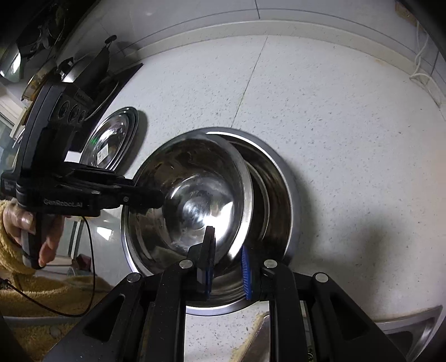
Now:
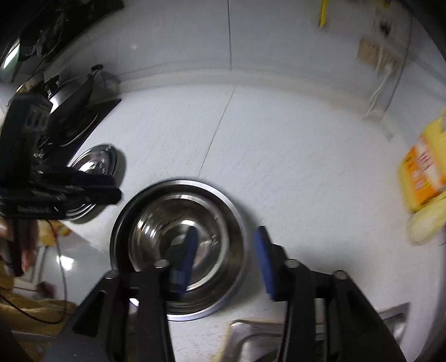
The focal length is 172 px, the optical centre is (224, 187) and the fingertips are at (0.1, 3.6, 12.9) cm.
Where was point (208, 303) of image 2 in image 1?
[238, 292]
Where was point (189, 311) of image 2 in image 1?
[215, 301]
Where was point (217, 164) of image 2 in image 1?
[252, 114]
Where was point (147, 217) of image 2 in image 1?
[168, 173]
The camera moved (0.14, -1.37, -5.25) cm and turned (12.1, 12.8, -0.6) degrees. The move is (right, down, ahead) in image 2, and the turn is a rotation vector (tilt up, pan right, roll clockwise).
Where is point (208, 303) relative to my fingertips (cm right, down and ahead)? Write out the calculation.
Match in image 1: (238, 292)
Lens distortion: too large to triangulate
Depth by eye ≈ 14.6 cm
Right of the camera ≈ -1.6 cm
Down from the camera ≈ 11.9 cm
From the fingertips = (right, down, depth) − fingertips = (-1.6, 11.9, 14.6) − (0.1, 3.6, 12.9) = (-1.7, 8.3, 1.7) cm
If I closed now, would that point be between the fingertips? no
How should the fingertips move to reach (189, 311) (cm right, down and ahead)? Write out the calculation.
Match in image 1: (215, 301)
Lens distortion: too large to triangulate
Depth by eye ≈ 14.0 cm
Right of the camera ≈ -3.6 cm
Down from the camera ≈ 12.8 cm
From the fingertips = (right, down, depth) − fingertips = (-3.6, 12.8, 14.0) − (0.1, 3.6, 12.9) = (-3.7, 9.2, 1.1) cm
If I closed now, would that point be between the fingertips? no
